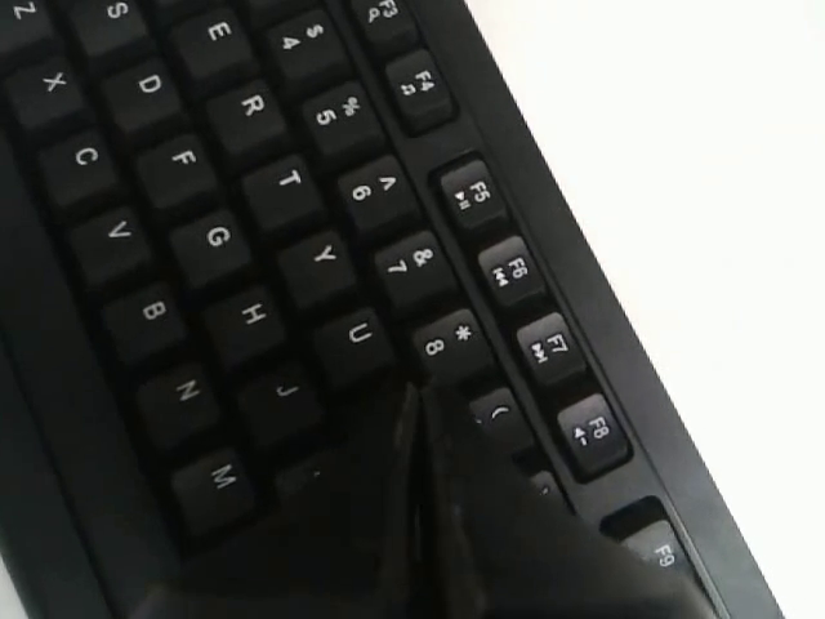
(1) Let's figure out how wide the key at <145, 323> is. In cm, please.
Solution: 1.4 centimeters
